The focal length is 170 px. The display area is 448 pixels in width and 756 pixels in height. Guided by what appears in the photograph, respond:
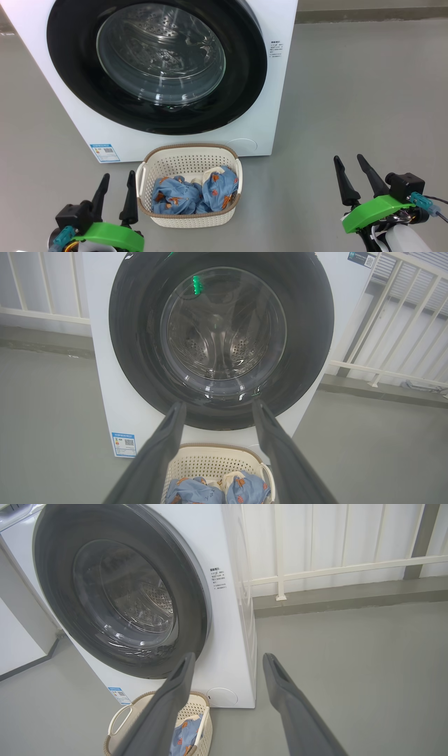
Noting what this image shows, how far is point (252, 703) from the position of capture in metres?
0.604

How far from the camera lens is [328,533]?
1.042m

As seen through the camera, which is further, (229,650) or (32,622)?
(32,622)

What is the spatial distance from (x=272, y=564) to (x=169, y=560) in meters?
1.042

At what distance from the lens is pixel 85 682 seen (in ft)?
3.404

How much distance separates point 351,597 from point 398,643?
0.447m

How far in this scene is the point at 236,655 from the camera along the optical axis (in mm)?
494

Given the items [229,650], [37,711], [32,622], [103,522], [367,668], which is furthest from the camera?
[32,622]

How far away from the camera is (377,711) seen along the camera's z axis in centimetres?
53.3

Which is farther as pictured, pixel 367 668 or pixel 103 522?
pixel 367 668

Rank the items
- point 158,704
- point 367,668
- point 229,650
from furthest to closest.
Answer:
point 367,668 → point 229,650 → point 158,704

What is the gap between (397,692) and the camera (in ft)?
1.866

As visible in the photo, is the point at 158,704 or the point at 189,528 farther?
the point at 189,528

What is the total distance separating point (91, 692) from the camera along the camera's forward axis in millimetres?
933

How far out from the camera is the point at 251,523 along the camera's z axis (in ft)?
3.582

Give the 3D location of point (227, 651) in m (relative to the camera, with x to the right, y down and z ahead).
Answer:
(0.013, 0.023, 0.493)

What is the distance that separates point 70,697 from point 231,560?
3.757 ft

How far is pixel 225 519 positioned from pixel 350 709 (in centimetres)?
66.1

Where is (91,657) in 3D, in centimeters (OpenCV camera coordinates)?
(-47.6, 5.2, 62.3)

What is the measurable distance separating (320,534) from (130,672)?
1.289m

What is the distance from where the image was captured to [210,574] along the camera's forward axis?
0.383 meters

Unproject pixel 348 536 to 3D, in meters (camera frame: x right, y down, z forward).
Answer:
(0.758, -0.644, 1.011)

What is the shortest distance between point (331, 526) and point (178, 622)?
3.820 feet
